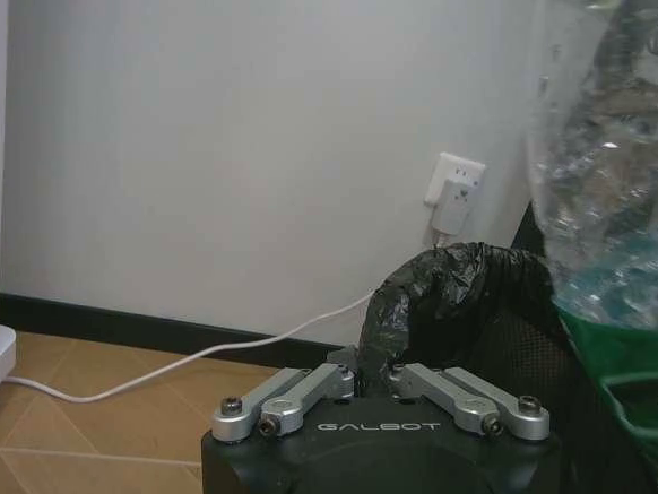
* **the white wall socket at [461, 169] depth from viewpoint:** 71.3 cm
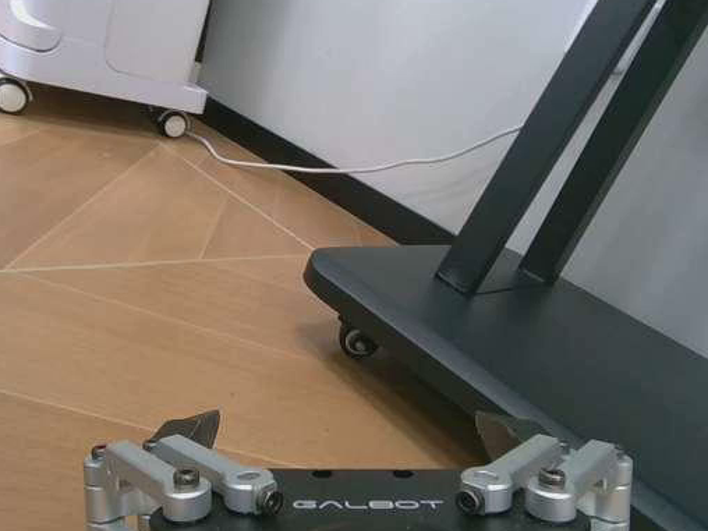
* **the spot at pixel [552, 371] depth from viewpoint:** 44.1 cm
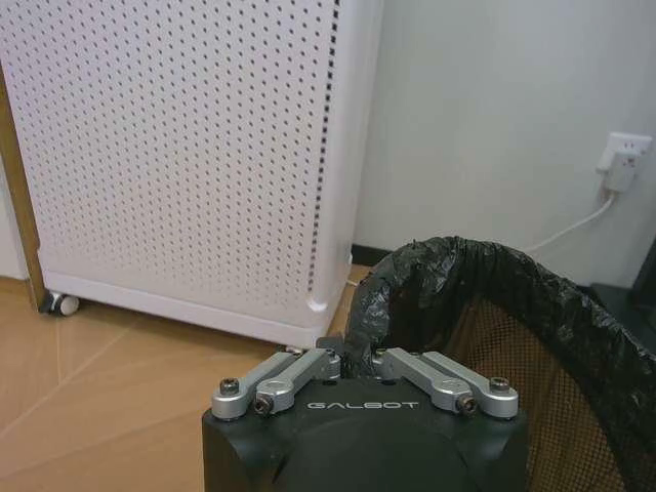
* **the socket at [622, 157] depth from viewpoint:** 87.5 cm
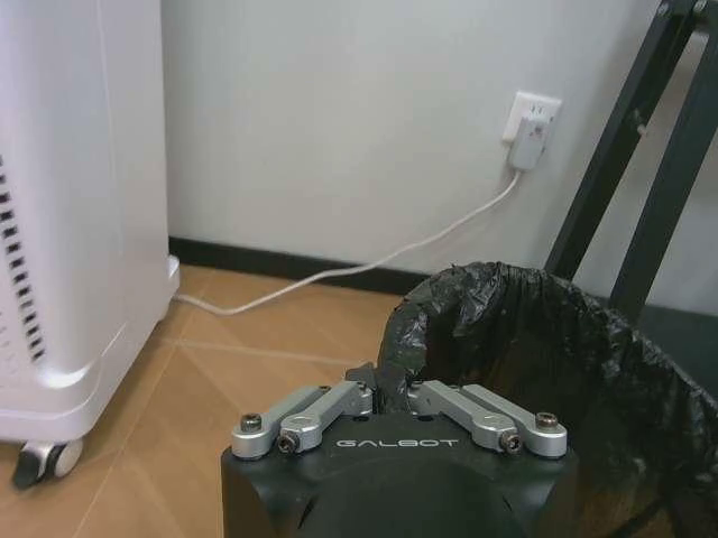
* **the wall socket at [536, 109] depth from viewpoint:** 75.5 cm
